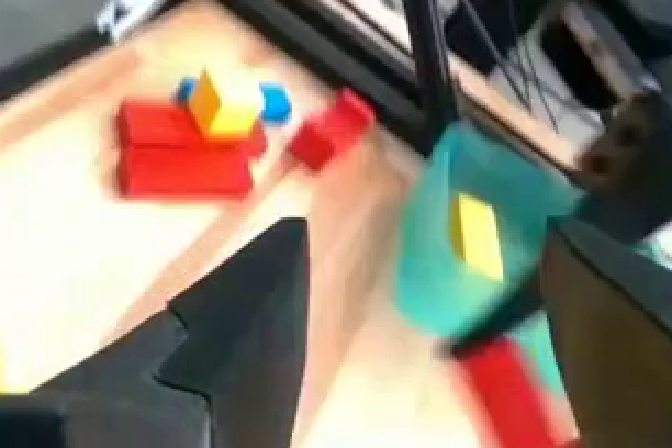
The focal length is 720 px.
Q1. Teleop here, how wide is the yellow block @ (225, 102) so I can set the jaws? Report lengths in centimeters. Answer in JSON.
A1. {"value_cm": 4.2}

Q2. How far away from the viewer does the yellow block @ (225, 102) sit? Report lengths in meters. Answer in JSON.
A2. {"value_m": 0.412}

